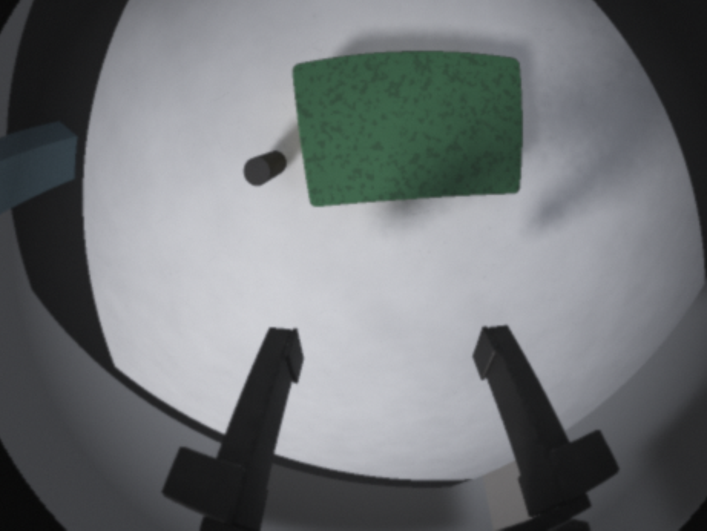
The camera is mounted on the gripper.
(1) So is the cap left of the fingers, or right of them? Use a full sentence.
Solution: To grasp the cap, the jaws have to slide left.
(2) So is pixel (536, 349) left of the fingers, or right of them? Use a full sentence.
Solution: To grasp pixel (536, 349), the jaws have to slide right.
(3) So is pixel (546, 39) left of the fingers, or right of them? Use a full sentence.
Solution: To grasp pixel (546, 39), the jaws have to slide right.
